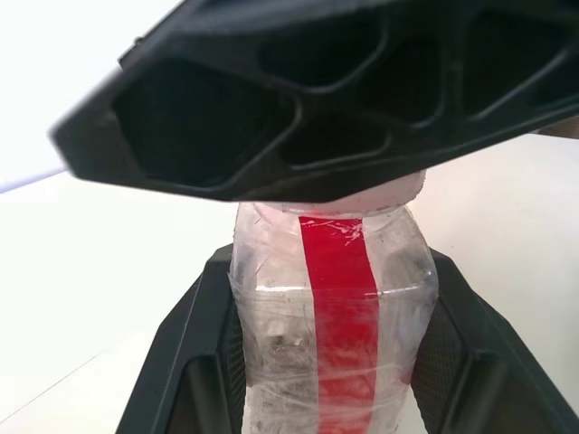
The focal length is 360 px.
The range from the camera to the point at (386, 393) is 7.0 cm.
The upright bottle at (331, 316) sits 6.1 cm from the camera.
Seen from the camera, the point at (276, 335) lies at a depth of 6.5 cm.
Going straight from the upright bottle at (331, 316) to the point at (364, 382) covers 1.8 cm.
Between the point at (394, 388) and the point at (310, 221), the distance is 3.8 cm.
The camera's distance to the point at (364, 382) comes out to 6.8 cm.
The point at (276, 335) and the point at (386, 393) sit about 2.6 cm from each other.
